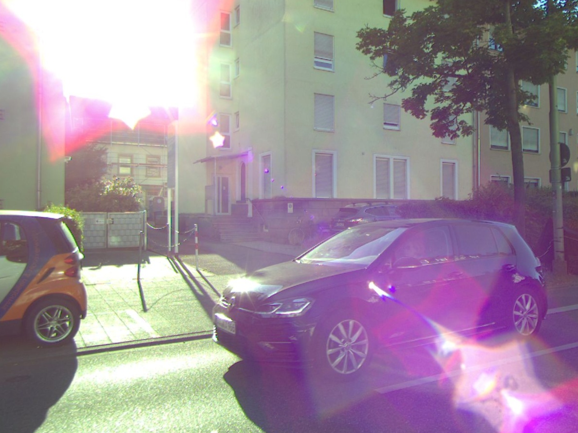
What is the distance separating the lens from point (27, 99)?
1567 centimetres

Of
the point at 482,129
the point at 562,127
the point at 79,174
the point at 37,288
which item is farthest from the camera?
the point at 79,174

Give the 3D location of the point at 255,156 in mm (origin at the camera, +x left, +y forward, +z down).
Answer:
(1585, 22803, -2754)

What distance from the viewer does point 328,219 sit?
61.5ft

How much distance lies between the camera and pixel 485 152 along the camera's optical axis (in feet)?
88.5

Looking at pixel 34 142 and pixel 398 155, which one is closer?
pixel 34 142

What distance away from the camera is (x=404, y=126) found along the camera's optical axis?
24025 millimetres

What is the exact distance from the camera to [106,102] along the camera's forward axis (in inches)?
2038

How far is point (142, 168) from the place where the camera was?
4926 cm

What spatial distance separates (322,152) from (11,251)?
1664 cm

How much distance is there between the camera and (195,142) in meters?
26.0

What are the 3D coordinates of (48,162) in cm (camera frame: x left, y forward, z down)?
(797, 1602, -172)

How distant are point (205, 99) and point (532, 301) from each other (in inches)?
853

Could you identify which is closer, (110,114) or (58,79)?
(58,79)

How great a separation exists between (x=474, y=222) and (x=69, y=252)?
13185 mm

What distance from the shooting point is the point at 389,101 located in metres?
23.5

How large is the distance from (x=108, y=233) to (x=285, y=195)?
729cm

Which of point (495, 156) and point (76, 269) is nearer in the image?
point (76, 269)

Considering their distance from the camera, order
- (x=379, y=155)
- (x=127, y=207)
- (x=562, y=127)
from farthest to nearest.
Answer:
(x=562, y=127) → (x=379, y=155) → (x=127, y=207)

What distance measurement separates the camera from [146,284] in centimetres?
1002

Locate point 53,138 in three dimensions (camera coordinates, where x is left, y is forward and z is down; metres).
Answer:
(7.84, 16.08, -2.49)

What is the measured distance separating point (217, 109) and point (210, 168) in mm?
3055

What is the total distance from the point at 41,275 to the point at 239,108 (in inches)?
773
